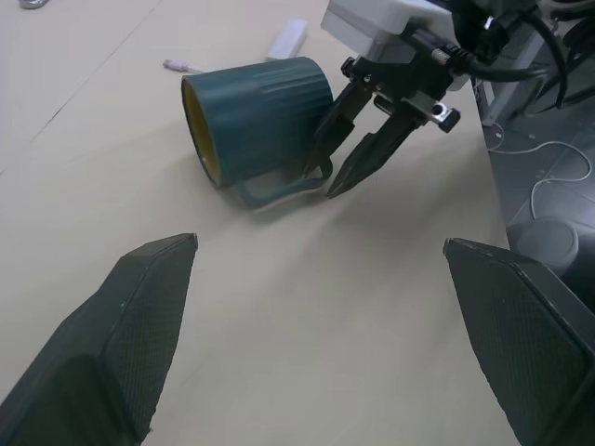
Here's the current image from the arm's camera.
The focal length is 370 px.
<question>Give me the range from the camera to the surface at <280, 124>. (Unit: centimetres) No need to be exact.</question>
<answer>About 26 cm from the camera.</answer>
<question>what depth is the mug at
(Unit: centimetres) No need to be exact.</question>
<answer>It's about 25 cm away.</answer>
